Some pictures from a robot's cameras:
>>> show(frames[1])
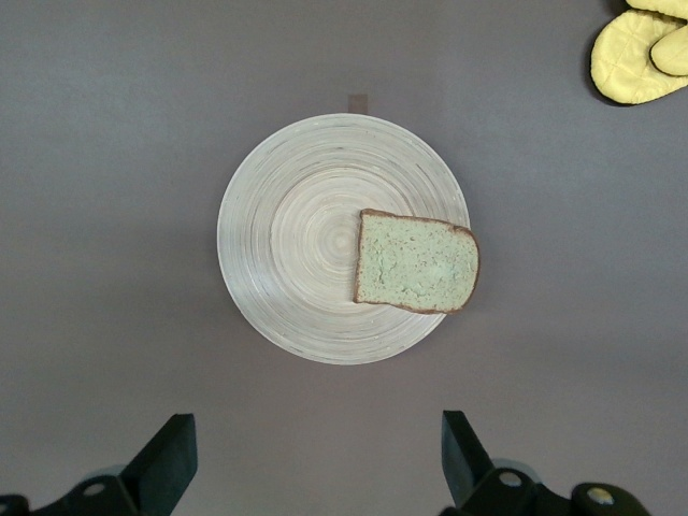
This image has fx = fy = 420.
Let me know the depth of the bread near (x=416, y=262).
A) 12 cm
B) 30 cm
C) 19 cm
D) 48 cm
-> D)
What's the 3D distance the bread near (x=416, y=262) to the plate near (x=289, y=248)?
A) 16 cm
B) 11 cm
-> A)
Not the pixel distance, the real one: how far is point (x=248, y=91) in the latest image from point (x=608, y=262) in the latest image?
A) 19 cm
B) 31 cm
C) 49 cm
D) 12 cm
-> C)
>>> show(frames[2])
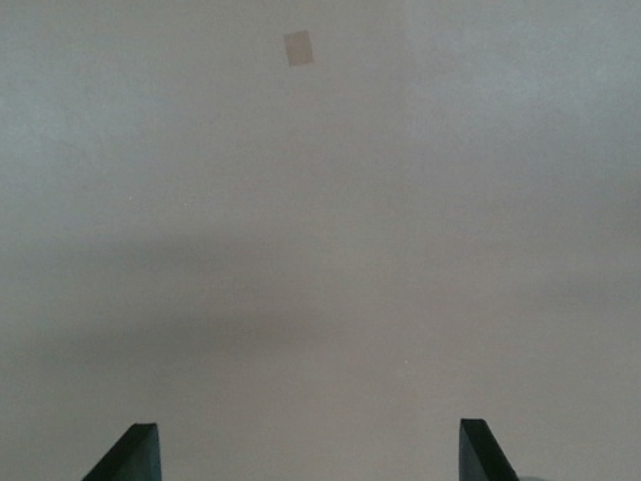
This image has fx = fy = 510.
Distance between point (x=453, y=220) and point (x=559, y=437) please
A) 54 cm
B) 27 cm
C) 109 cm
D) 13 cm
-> B)
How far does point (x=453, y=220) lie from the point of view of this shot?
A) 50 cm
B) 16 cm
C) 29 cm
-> A)
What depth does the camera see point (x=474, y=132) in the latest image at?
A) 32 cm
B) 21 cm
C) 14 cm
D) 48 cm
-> D)
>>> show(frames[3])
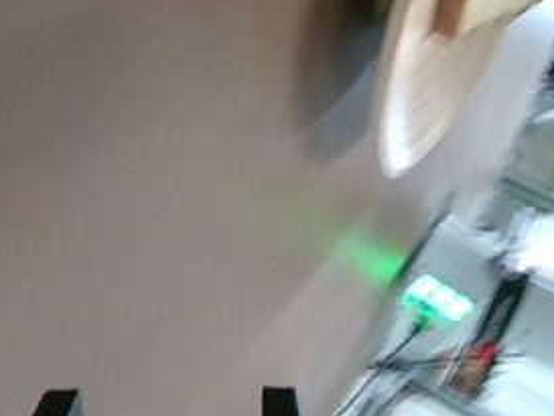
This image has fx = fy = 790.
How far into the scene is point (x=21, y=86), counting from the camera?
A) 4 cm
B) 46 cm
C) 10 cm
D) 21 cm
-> D)
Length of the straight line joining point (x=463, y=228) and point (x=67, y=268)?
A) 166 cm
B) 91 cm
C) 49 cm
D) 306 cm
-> B)
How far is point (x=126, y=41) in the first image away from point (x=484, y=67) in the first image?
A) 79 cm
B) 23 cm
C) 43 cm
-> C)
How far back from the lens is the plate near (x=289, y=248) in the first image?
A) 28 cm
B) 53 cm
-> B)
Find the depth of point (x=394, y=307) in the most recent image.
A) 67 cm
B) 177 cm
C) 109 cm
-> C)
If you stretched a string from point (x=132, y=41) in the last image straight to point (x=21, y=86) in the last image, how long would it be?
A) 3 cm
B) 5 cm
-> B)
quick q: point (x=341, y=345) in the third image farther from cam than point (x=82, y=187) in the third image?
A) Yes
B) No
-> A)
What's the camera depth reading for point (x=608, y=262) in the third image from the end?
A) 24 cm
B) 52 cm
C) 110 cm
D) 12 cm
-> B)
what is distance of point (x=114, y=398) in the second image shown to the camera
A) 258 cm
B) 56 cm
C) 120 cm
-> B)
